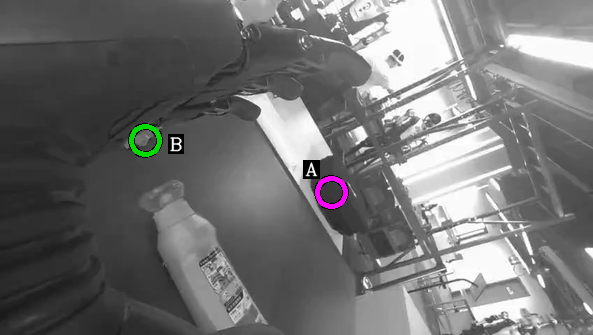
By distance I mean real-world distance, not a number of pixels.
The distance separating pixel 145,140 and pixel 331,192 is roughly 64.0cm.
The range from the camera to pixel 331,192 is 97.8cm.
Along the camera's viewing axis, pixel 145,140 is 44.6cm out.
